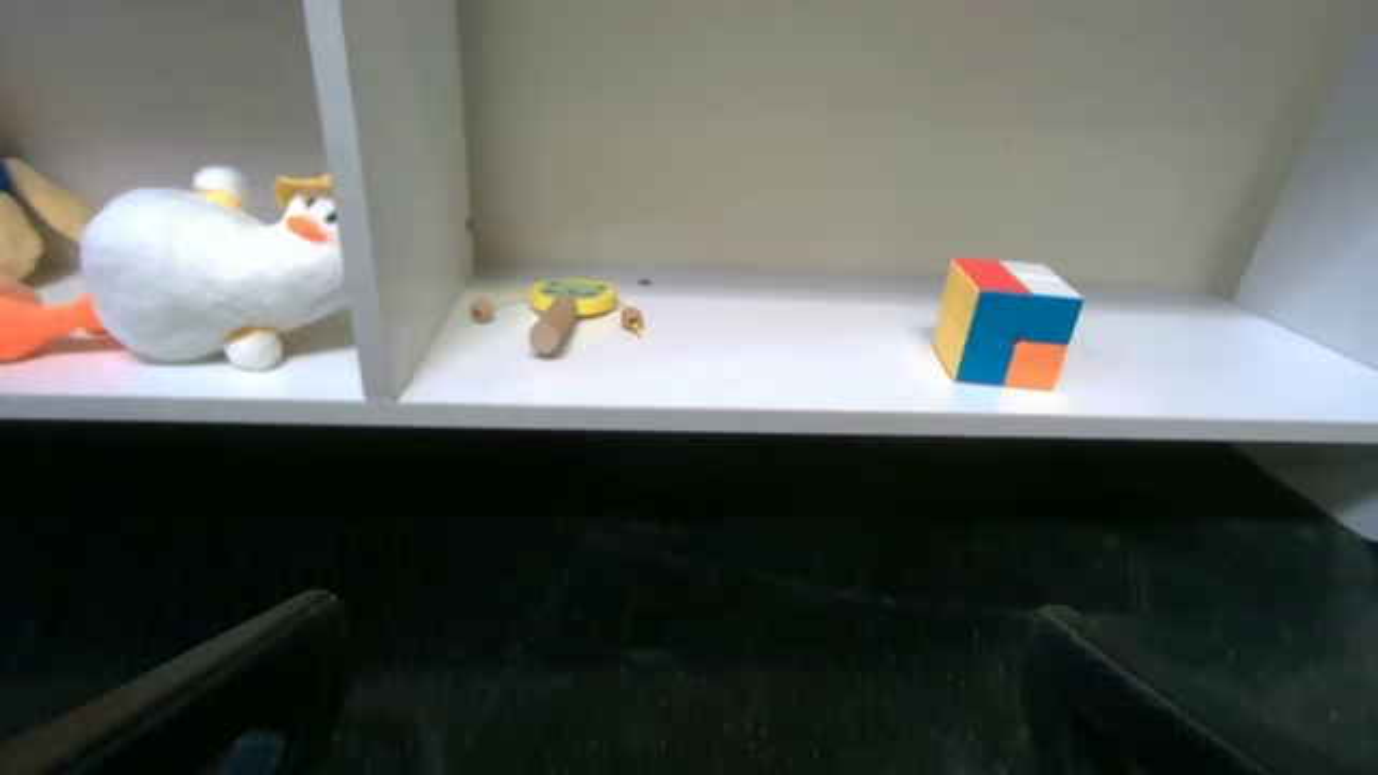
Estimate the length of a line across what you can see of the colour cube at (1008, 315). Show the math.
Real span: about 5.8 cm
Opposite edges: (1001, 383), (1014, 263)
Apparent span = sqrt((1014 - 1001)^2 + (383 - 263)^2) = 121 px
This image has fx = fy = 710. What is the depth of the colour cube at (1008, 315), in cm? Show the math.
Depth = focal length * real span / apparent span = 710 * 5.8 / 121 = 34.0 cm
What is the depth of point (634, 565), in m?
0.351
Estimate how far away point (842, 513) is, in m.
0.399
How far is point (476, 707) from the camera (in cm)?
27.4
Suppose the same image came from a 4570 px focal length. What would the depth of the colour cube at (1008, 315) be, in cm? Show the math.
Depth = focal length * real span / apparent span = 4570 * 5.8 / 121 = 219.1 cm
